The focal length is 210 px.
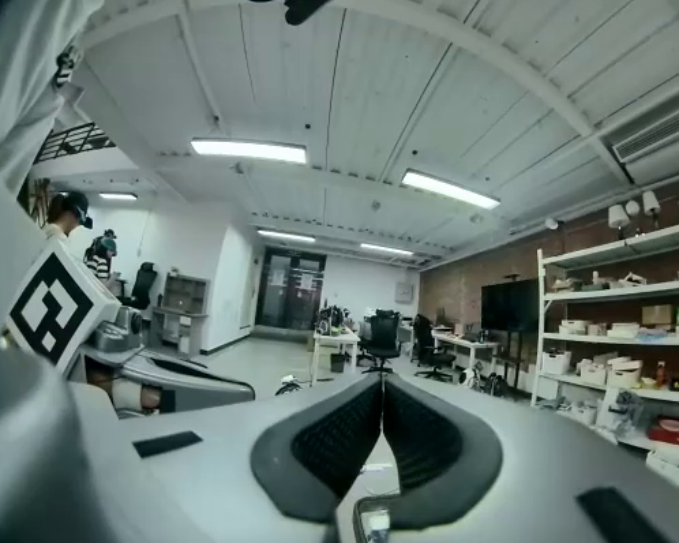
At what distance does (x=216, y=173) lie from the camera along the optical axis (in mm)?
2987

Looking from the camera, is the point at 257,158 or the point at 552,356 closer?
the point at 552,356

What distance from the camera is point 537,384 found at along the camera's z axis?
4.640 ft

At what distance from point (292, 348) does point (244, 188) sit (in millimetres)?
3510

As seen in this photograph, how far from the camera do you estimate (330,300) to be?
542.6cm

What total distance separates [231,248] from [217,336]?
5.628 feet

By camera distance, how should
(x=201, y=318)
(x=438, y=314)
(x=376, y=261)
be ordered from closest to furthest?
(x=201, y=318), (x=438, y=314), (x=376, y=261)

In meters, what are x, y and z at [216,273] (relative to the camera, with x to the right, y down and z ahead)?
(-2.241, 0.034, 3.579)

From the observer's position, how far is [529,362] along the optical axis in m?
2.05

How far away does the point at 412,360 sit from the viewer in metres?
4.29

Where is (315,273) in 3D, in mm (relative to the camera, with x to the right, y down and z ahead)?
(-660, 55, 5702)

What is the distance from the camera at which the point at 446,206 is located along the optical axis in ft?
9.00

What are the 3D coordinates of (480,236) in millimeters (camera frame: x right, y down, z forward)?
(2907, -750, 3589)

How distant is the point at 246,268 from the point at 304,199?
2.42 m

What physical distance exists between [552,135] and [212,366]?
5.25 metres

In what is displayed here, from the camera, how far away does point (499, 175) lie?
1.90 meters

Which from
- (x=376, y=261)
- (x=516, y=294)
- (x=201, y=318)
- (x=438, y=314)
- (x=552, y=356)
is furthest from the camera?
(x=376, y=261)

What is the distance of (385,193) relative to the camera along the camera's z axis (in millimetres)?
2701

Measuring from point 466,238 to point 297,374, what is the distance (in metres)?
4.28

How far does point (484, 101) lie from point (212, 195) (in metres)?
4.55

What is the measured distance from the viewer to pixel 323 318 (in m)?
2.81

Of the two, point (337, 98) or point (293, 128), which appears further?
point (293, 128)

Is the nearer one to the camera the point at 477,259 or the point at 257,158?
the point at 257,158
